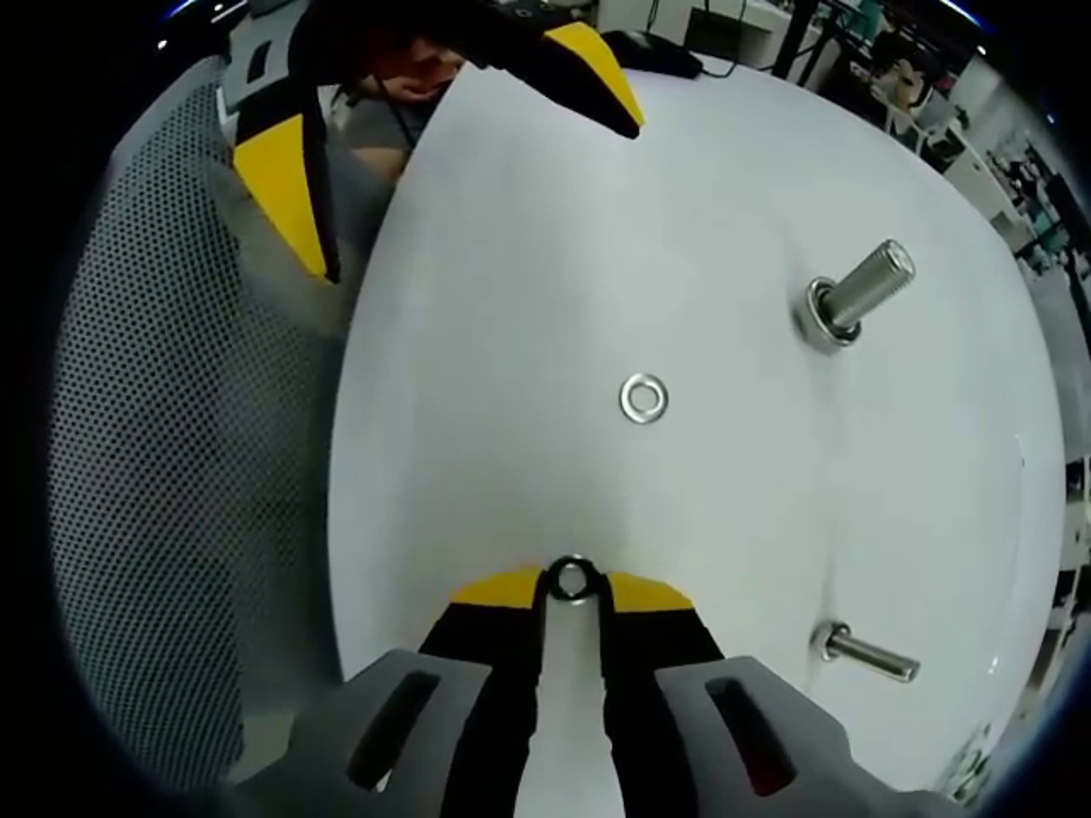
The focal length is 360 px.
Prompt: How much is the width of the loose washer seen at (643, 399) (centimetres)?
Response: 1.9

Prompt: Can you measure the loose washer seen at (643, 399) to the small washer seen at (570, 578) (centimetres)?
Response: 7.2

